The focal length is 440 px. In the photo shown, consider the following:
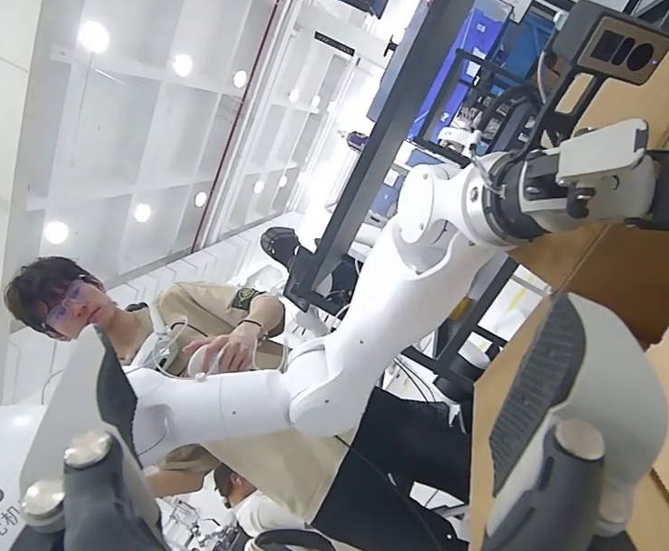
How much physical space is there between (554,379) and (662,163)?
26.1 centimetres

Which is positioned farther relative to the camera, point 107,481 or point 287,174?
point 287,174

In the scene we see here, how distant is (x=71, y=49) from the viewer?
11.154ft

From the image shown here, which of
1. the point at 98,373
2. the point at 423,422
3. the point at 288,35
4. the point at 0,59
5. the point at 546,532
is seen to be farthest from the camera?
the point at 288,35

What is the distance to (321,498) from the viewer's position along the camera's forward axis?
35.43 inches

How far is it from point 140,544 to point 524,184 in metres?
0.30

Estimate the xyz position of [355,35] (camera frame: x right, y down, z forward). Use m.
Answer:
(0.198, -2.532, 4.650)

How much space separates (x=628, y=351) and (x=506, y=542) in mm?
41

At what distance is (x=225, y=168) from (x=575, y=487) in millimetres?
5690

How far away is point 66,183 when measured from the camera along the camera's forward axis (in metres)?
3.95

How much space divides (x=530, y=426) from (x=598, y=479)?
0.047ft

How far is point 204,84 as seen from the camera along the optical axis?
182.17 inches

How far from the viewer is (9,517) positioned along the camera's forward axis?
1.118 ft

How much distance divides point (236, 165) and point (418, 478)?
194.46 inches

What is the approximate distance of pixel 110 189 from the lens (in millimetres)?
4371

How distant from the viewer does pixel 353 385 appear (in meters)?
0.54

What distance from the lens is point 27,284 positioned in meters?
1.21

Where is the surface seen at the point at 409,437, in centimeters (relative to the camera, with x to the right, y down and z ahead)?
(16.6, 38.4, 100.7)

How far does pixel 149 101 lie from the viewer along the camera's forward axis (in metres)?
4.28

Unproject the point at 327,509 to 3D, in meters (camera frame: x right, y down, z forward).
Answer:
(-0.020, 0.493, 0.903)

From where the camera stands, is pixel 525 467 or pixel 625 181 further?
pixel 625 181

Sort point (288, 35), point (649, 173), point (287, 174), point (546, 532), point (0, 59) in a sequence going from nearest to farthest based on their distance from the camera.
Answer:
point (546, 532) → point (649, 173) → point (0, 59) → point (288, 35) → point (287, 174)
